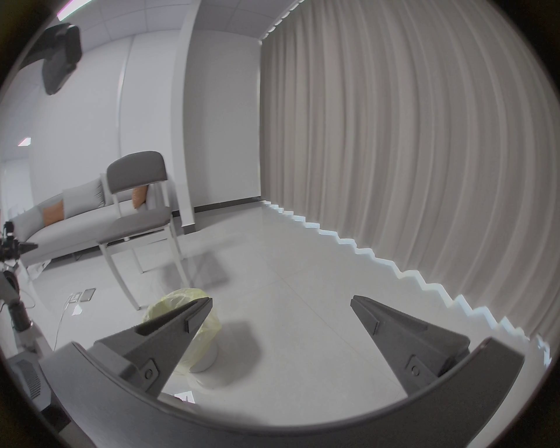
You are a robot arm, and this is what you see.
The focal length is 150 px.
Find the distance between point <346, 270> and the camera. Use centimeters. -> 91.9 centimeters
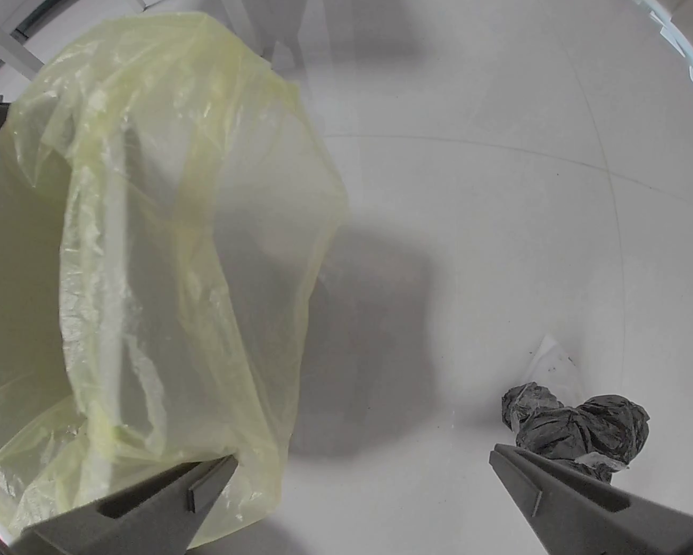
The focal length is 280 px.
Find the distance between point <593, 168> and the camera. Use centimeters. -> 30.2 centimeters
